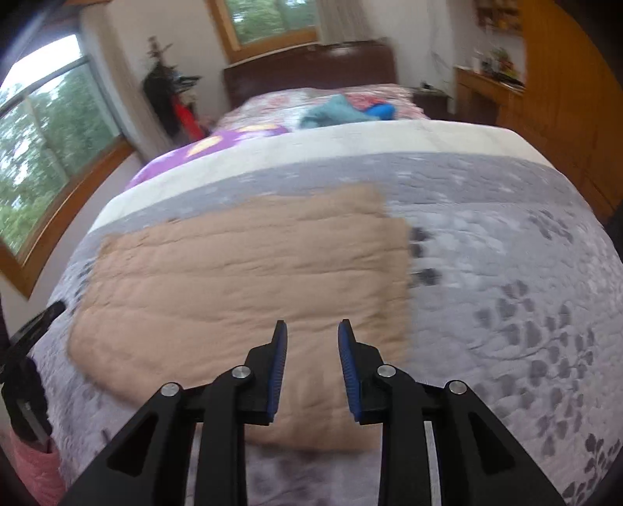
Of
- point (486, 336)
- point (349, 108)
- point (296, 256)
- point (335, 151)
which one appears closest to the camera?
point (486, 336)

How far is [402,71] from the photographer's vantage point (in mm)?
1694

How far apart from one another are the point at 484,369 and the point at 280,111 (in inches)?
80.42

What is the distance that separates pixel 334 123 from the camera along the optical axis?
3.519ft

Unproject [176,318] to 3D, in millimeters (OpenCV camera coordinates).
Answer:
(-153, 61, 235)

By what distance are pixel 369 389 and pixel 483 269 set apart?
218mm

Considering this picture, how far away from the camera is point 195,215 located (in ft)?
1.254

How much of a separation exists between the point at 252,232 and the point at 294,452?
248 millimetres

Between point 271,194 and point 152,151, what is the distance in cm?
187.5

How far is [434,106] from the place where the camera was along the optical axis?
1.723 metres

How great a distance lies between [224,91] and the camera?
1.969 meters

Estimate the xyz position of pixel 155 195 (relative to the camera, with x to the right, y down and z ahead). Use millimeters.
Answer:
(-417, -186, 519)

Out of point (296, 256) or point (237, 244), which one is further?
point (237, 244)

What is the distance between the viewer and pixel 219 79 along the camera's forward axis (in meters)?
1.853

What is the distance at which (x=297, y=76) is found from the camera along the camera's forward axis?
1857 mm

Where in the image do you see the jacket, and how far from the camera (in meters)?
(241, 280), 0.249 meters

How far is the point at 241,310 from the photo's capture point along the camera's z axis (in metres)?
0.225

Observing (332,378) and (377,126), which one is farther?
(377,126)
